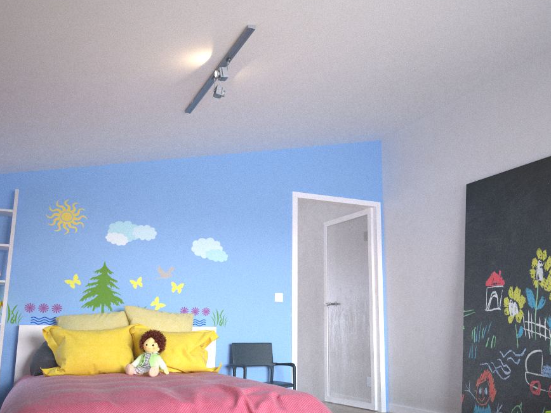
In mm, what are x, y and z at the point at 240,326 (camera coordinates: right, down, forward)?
(-317, 1081, 5044)

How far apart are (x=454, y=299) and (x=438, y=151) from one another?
1378 millimetres

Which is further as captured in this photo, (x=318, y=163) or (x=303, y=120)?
(x=318, y=163)

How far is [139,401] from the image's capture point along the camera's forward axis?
2666mm

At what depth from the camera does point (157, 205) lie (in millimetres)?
4967

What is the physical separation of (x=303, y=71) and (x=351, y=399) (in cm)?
374

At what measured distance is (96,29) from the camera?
2.58 metres

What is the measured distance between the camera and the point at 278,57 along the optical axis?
3.29 metres

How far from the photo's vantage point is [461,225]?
4.81m

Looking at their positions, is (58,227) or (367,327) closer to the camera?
(58,227)

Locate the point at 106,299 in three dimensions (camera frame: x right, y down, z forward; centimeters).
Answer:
(-139, 76, 464)

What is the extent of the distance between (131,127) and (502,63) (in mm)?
2793

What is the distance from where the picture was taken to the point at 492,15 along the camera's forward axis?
330 centimetres

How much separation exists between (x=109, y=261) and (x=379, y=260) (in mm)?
2689

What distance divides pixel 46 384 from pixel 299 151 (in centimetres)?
328

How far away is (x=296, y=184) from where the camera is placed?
5570 millimetres

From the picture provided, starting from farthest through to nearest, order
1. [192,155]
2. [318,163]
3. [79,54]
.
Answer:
[318,163] → [192,155] → [79,54]

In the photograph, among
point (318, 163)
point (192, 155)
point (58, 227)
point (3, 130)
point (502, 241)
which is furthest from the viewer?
point (318, 163)

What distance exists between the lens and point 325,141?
5.62m

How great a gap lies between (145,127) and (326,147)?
89.2 inches

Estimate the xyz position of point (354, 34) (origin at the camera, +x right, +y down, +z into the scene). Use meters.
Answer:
(0.45, -0.97, 3.18)

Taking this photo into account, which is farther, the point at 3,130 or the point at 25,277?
the point at 25,277

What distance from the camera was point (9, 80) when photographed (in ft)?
9.57
